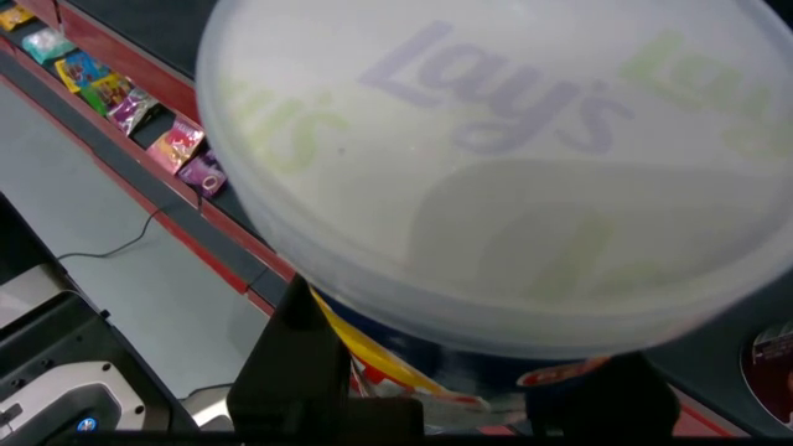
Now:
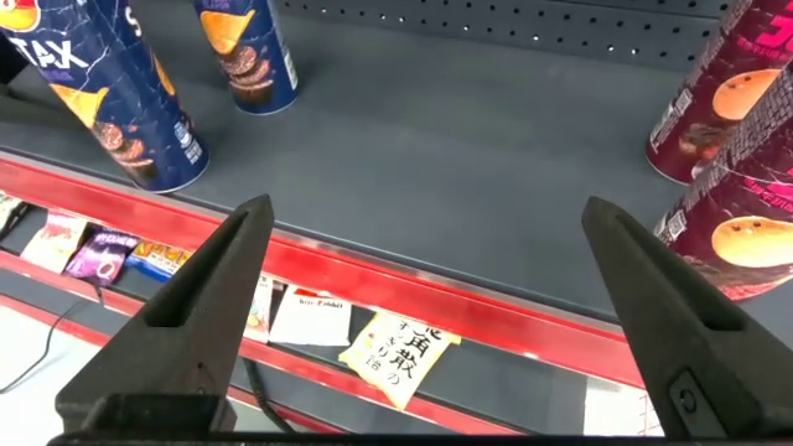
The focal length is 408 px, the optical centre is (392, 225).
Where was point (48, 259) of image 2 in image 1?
[167, 160]
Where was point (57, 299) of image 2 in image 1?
[160, 193]
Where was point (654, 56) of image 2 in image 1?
out of view
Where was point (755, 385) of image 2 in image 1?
on the gripper
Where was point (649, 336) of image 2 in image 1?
on the gripper
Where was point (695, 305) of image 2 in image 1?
on the gripper
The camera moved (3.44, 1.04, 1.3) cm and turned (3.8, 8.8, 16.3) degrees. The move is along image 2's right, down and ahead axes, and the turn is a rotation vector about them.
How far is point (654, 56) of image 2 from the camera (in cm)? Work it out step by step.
Same point in image 1: out of view, so can't triangulate
Depth by eye ≈ 40.5 cm
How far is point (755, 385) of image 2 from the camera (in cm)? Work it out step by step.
Same point in image 1: it moves with the camera, so can't triangulate
Depth by eye ≈ 6.5 cm
